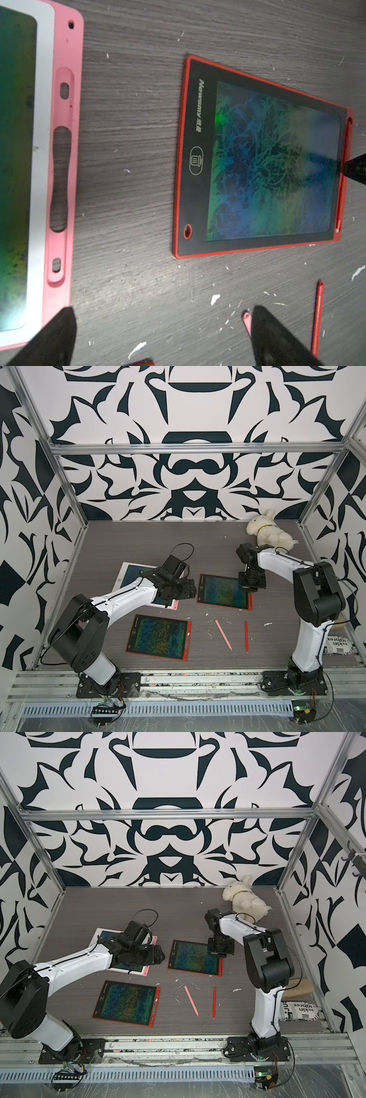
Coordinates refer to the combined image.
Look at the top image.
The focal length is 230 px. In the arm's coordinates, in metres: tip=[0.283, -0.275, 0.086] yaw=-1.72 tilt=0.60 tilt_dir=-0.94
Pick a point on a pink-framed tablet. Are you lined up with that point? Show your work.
Pink-framed tablet: pixel (74, 103)
Where the gripper would land if it went straight down: (113, 266)
Error right in the picture ~ -0.023 m
Error up in the picture ~ 0.100 m
Picture right, in the arm's axes = (cos(yaw), sin(yaw)) = (cos(-1.72), sin(-1.72)) = (-0.149, -0.989)
Picture up, in the arm's axes = (-sin(yaw), cos(yaw)) = (0.989, -0.149)
Move = error right * picture right + error up * picture up = -0.023 * (-0.149, -0.989) + 0.100 * (0.989, -0.149) = (0.102, 0.008) m
New position = tip + move = (0.283, -0.275) + (0.102, 0.008) = (0.385, -0.267) m
Length of the move = sqrt(0.102**2 + 0.008**2) = 0.102 m
Lined up (within 0.02 m)? 0.102 >= 0.02, so no
